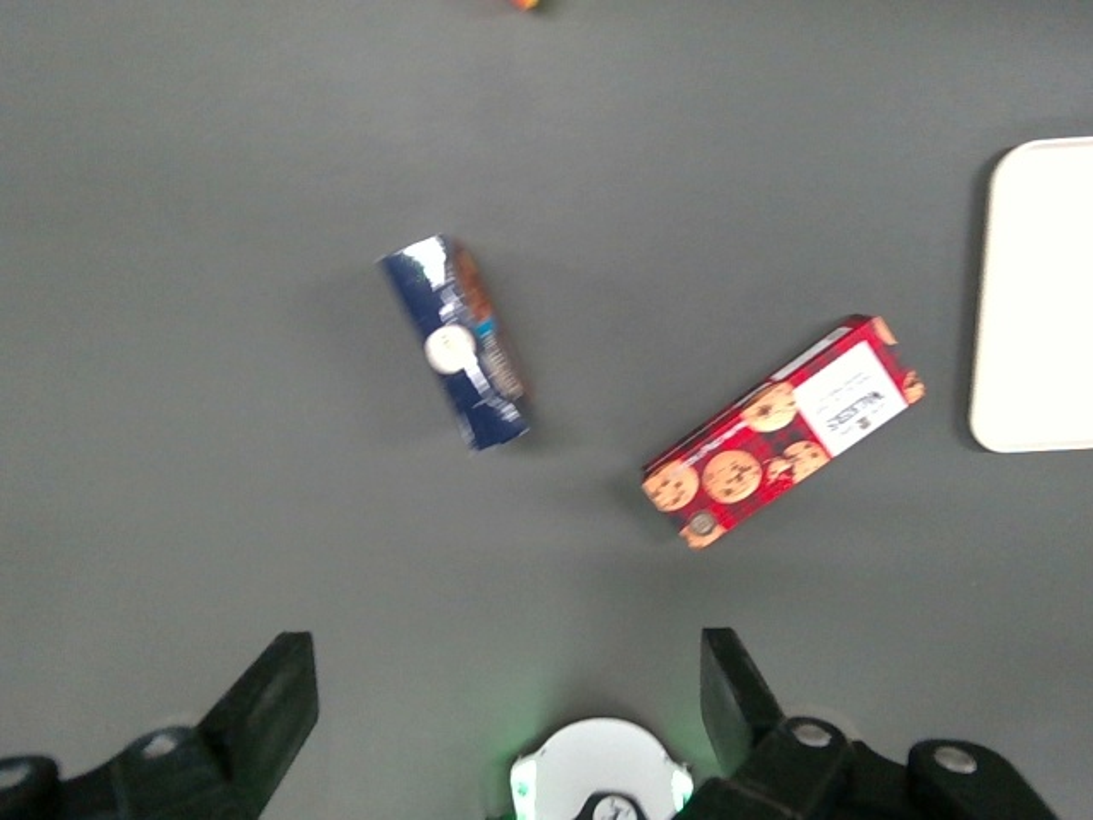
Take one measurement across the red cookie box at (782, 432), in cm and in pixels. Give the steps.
Physical size ≈ 8.7 cm
Opposite edges: (753, 390), (811, 474)
Size in pixels = sqrt((811 - 753)^2 + (474 - 390)^2) = 102 px
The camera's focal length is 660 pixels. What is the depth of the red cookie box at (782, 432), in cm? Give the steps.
Distance = focal length * physical size / size in pixels = 660 * 8.7 / 102 = 56.3 cm
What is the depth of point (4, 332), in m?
0.557
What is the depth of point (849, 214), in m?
0.530
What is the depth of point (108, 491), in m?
0.597
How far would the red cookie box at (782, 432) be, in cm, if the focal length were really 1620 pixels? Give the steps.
Distance = focal length * physical size / size in pixels = 1620 * 8.7 / 102 = 138.2 cm
